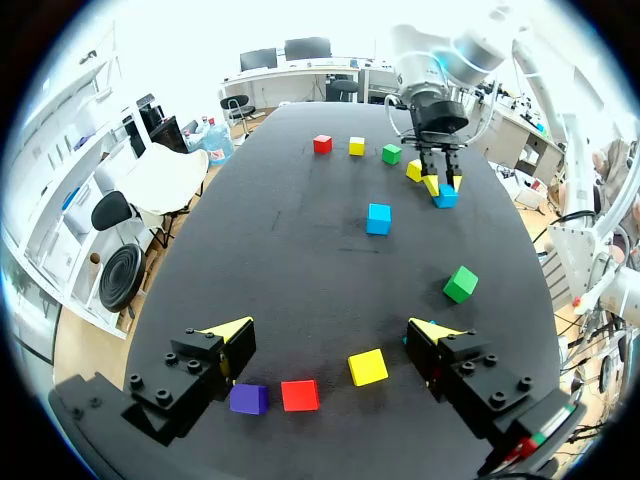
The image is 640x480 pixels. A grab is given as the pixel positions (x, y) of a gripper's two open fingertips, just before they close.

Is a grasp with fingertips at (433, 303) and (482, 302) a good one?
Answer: No

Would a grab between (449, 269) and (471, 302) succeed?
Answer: Yes

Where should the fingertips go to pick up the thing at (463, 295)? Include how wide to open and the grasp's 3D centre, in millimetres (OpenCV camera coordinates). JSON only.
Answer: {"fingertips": [[431, 284], [479, 285]], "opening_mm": 79, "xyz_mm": [165, 53, 234]}

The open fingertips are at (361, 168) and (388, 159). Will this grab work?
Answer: No

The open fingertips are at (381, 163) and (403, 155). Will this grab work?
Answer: Yes

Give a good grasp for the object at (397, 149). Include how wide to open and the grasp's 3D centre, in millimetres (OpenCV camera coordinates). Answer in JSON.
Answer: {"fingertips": [[375, 158], [406, 159]], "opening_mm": 70, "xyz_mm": [128, -180, 403]}

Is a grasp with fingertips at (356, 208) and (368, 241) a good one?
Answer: No

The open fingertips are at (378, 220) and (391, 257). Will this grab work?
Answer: No

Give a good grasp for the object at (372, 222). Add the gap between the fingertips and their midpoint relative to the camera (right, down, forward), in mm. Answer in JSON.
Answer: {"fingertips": [[358, 221], [394, 225]], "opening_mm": 53, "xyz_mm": [67, -30, 297]}

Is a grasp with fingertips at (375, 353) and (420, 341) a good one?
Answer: No

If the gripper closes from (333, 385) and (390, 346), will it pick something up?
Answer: Yes

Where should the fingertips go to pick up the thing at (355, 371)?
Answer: [[339, 374], [389, 361]]

